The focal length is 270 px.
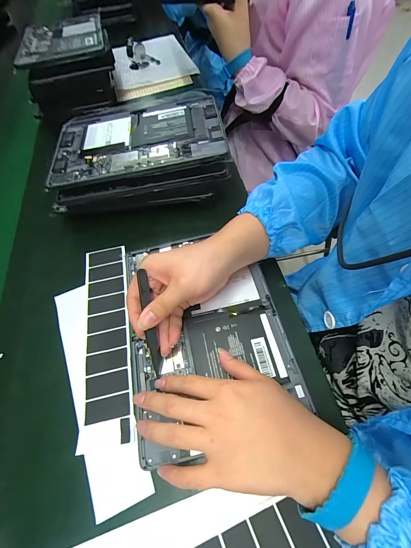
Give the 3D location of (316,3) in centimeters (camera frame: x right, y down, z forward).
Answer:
(17.3, -41.5, 44.5)

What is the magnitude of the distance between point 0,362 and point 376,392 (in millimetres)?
436

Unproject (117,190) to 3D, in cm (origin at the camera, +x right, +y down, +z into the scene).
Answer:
(-12.7, -12.0, 41.2)

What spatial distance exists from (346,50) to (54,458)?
2.345 feet

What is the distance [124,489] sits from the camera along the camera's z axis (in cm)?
24.6

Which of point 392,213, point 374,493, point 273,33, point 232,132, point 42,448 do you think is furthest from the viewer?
point 232,132

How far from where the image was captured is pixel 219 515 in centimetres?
22.8

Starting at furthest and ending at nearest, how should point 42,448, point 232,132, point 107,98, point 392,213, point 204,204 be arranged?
point 232,132, point 107,98, point 204,204, point 42,448, point 392,213

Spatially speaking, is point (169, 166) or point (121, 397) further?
point (169, 166)

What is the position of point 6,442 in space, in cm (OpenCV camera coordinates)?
(-21.1, 18.0, 28.3)

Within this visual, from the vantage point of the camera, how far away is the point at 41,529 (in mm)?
234

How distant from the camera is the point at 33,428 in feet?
0.947

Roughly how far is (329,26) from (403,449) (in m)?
0.604

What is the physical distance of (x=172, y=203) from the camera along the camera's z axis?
1.417 feet

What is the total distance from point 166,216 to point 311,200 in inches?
9.04

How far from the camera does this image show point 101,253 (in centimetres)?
41.9

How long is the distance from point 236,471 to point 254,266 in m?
0.215

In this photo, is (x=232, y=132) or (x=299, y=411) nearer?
(x=299, y=411)

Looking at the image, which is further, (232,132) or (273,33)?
(232,132)

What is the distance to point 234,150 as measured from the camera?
76.7cm

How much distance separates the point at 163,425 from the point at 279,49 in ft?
2.280

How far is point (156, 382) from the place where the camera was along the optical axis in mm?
271

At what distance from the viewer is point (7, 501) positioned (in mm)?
250
